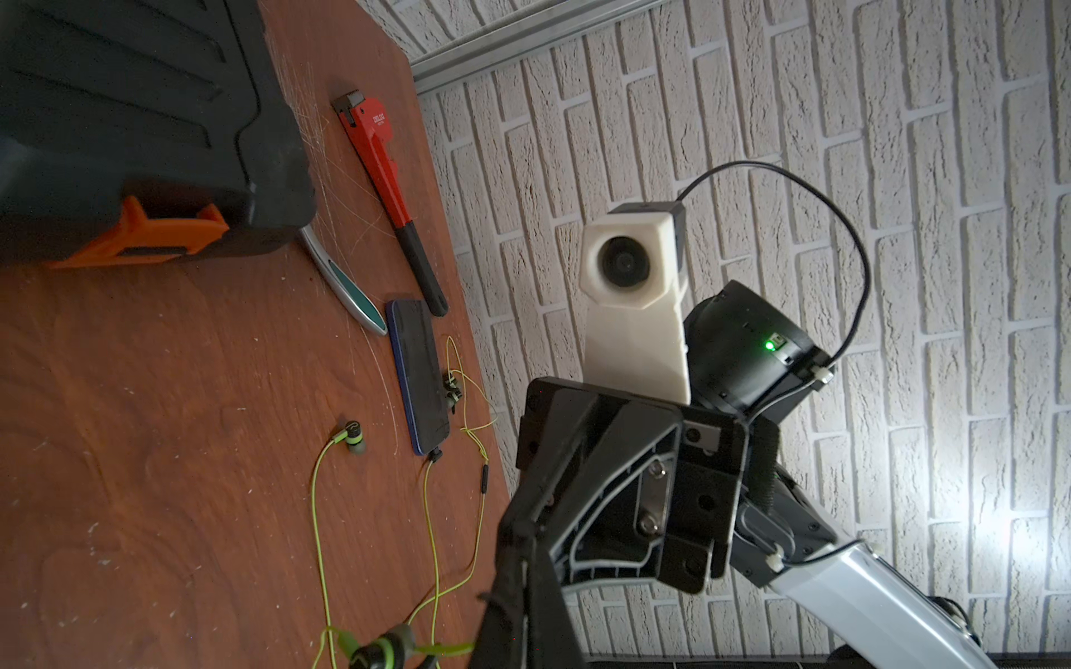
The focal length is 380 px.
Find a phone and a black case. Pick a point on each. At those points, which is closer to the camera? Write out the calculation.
Phone: pixel (410, 330), depth ≈ 37.1 cm
Black case: pixel (143, 105), depth ≈ 11.7 cm
Comparison: 11.7 < 37.1
Closer: black case
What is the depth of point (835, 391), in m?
0.545
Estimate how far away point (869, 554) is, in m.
0.271
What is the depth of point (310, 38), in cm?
31.9
